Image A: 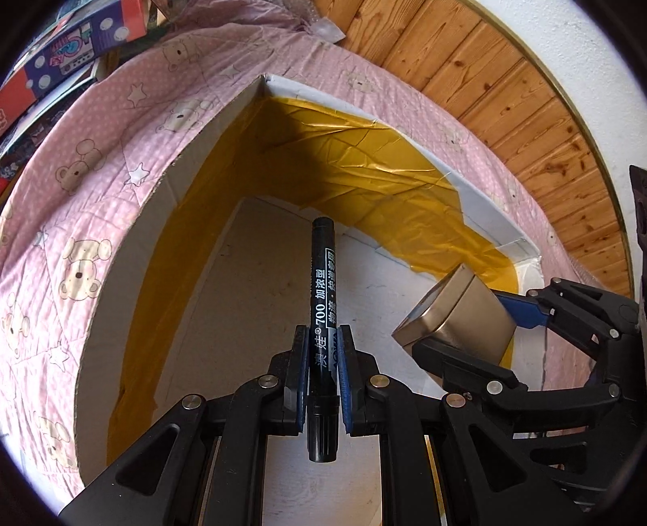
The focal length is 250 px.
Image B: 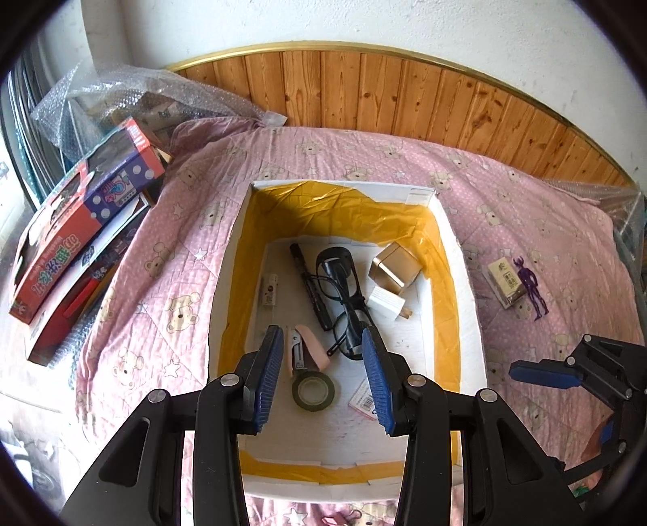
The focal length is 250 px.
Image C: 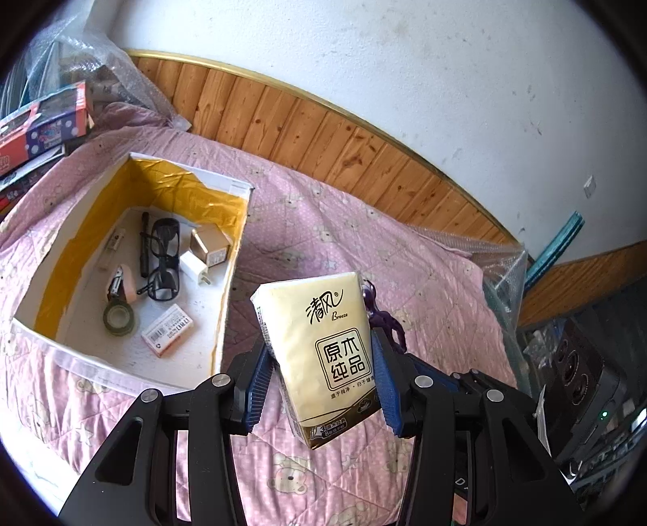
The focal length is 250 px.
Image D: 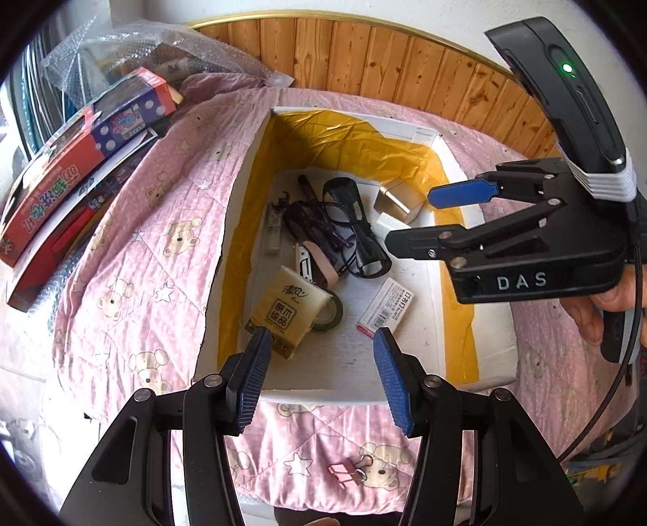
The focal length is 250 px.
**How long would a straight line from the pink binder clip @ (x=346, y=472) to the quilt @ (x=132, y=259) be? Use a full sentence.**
The segment joining the pink binder clip @ (x=346, y=472) and the quilt @ (x=132, y=259) has a length of 36.9cm.

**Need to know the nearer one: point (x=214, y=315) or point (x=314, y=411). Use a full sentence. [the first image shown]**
Looking at point (x=214, y=315) and point (x=314, y=411), what sits nearer the lens is point (x=314, y=411).

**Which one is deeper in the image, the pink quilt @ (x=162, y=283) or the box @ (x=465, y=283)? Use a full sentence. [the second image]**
Of the box @ (x=465, y=283) and the pink quilt @ (x=162, y=283), the one farther from the camera is the pink quilt.

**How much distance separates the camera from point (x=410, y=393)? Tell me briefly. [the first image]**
The photo places point (x=410, y=393) at a depth of 7.1cm.

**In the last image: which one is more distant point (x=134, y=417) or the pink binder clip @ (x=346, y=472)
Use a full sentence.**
Checking point (x=134, y=417) against the pink binder clip @ (x=346, y=472), the farther from the camera turns out to be the pink binder clip @ (x=346, y=472).

